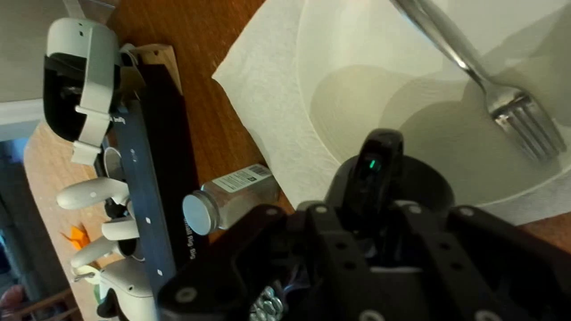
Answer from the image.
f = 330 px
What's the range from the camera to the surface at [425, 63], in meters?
0.248
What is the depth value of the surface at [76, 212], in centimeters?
88.5
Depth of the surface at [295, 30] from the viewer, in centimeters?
31.1
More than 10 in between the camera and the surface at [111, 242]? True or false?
True
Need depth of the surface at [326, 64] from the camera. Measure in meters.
0.289
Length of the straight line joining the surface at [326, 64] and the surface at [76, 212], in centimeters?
87.9
